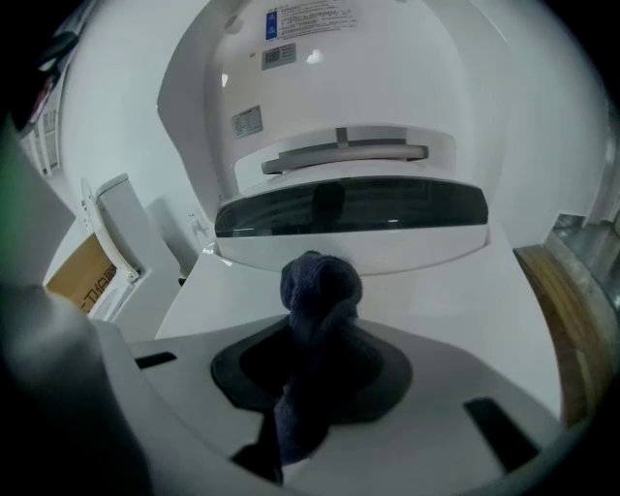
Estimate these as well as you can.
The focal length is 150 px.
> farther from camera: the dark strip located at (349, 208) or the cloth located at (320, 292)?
That would be the dark strip.
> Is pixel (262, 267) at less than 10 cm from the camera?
Nope.
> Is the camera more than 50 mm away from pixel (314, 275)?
Yep.
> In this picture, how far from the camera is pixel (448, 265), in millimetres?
Looks like 102 mm.
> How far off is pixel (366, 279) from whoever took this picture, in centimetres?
Pixel (366, 279) sits about 11.8 cm away.
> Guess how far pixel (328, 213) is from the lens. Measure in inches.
Its depth is about 4.8 in.
